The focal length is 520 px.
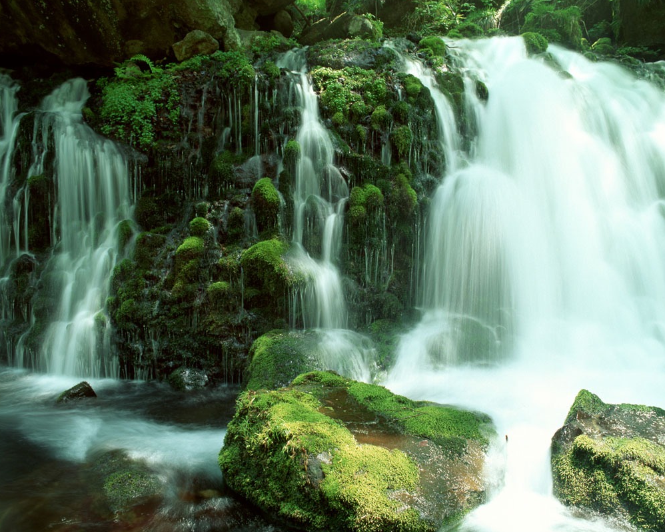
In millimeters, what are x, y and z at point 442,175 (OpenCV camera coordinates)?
(1992, -1618, 9364)

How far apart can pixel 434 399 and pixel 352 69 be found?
269 inches

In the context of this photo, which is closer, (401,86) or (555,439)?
(555,439)

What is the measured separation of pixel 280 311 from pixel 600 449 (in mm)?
4479

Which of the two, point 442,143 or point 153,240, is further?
point 442,143

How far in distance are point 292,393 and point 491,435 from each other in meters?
1.85

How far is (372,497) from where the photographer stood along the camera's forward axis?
3567mm

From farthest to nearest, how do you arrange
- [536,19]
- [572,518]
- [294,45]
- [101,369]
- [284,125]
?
1. [536,19]
2. [294,45]
3. [284,125]
4. [101,369]
5. [572,518]

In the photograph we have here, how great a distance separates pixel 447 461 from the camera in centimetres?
409

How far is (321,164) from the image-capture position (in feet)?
28.7

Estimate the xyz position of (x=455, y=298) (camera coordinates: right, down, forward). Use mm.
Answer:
(2012, 533, 8391)

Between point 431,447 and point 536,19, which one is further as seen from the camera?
point 536,19

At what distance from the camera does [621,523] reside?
3585mm

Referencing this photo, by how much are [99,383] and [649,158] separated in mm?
10762

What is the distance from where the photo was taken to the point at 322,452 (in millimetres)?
3837

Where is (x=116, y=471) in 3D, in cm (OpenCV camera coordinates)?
(-192, 183, 456)

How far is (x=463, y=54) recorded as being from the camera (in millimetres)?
12551

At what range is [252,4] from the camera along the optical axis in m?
12.7

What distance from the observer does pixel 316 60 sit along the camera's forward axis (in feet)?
35.5

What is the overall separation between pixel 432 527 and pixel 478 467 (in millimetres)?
788

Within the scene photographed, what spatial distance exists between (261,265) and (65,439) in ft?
10.7

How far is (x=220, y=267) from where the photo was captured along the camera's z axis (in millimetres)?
7632

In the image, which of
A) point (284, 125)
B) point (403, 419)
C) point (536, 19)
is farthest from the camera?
point (536, 19)
